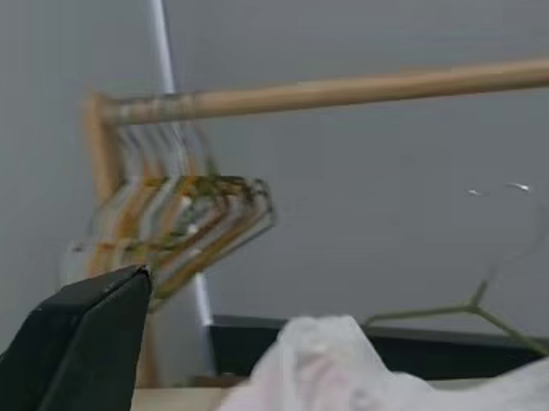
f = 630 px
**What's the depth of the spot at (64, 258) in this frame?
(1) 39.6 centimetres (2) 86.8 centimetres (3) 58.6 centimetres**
3

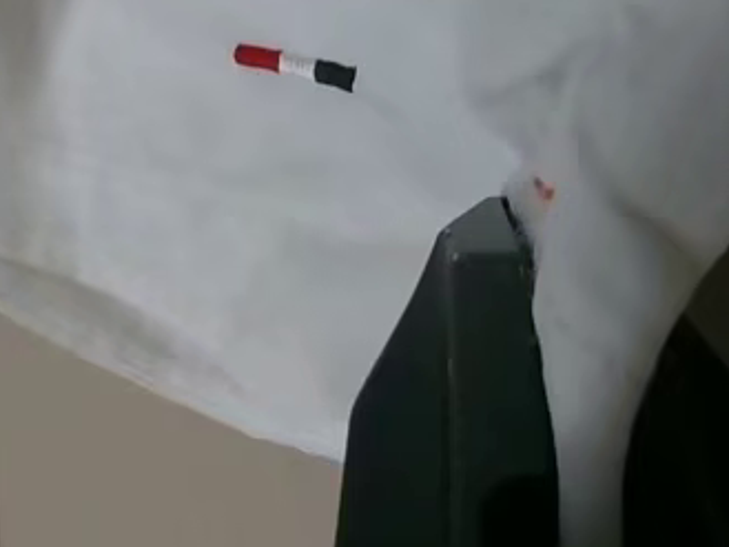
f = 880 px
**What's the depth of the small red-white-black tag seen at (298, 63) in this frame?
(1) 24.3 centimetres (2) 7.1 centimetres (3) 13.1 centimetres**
3

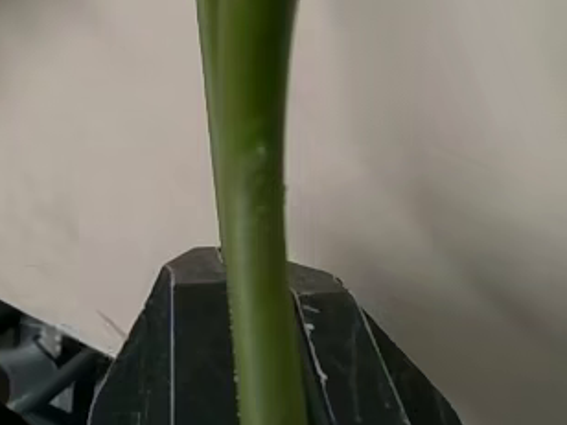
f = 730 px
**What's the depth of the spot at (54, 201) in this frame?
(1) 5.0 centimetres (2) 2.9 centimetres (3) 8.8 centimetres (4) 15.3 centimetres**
4

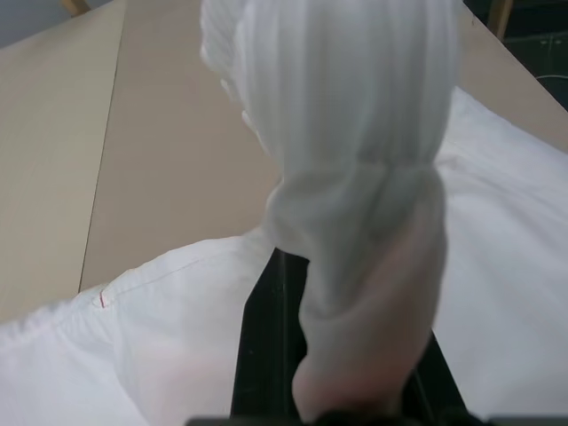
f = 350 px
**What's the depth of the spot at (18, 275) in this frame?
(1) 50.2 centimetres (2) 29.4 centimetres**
2

